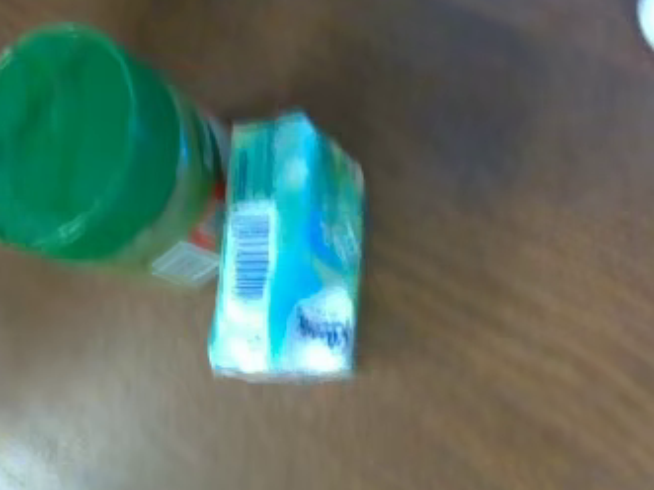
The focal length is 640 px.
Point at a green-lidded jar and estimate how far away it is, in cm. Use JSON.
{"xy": [87, 155], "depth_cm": 17.6}
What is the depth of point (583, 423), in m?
0.195
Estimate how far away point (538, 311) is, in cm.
20.4
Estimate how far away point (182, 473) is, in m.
0.249
